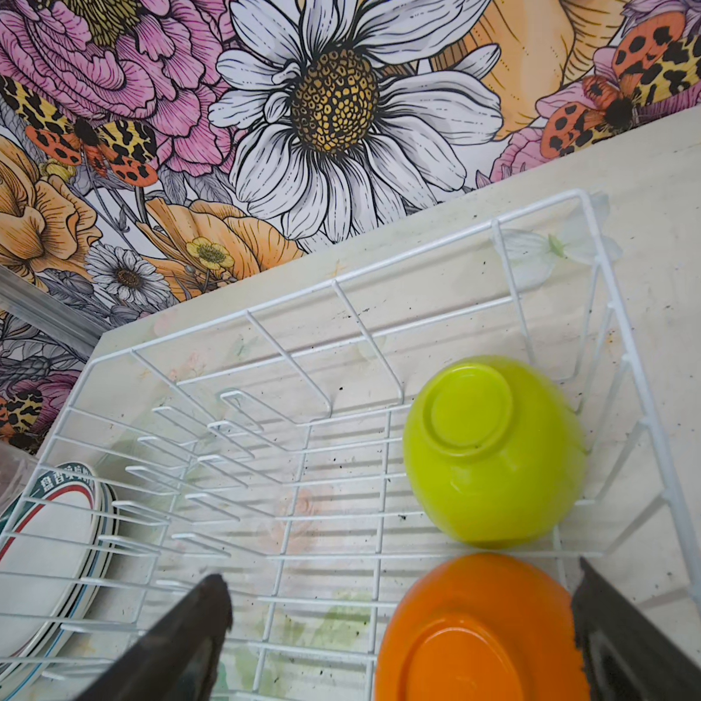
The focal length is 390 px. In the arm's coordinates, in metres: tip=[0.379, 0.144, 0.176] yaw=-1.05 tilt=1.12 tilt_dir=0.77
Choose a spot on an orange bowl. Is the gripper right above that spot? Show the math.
Orange bowl: pixel (482, 632)
Spot straight below the gripper: (493, 621)
Gap right in the image: about -0.005 m
Gap up in the image: about -0.004 m
Image right, in the arm's axes = (cos(yaw), sin(yaw)) = (cos(-1.05), sin(-1.05)) = (0.498, -0.867)
Image up, in the arm's axes = (-sin(yaw), cos(yaw)) = (0.867, 0.498)
Move = gap right * image right + gap up * image up = -0.005 * (0.498, -0.867) + (-0.004) * (0.867, 0.498) = (-0.006, 0.002) m
New position = tip + move = (0.379, 0.144) + (-0.006, 0.002) = (0.373, 0.146) m
Length of the move = sqrt((-0.006)^2 + 0.002^2) = 0.006 m
Lined up (within 0.02 m)? 0.006 < 0.02, so yes
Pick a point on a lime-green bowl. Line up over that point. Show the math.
Lime-green bowl: pixel (494, 448)
Spot straight below the gripper: (493, 621)
Gap right in the image: about 0.011 m
Gap up in the image: about 0.069 m
Image right, in the arm's axes = (cos(yaw), sin(yaw)) = (cos(-1.05), sin(-1.05)) = (0.498, -0.867)
Image up, in the arm's axes = (-sin(yaw), cos(yaw)) = (0.867, 0.498)
Move = gap right * image right + gap up * image up = 0.011 * (0.498, -0.867) + 0.069 * (0.867, 0.498) = (0.065, 0.025) m
New position = tip + move = (0.379, 0.144) + (0.065, 0.025) = (0.444, 0.169) m
Length of the move = sqrt(0.065^2 + 0.025^2) = 0.070 m
Lined up before the move (within 0.02 m)? 0.070 >= 0.02, so no
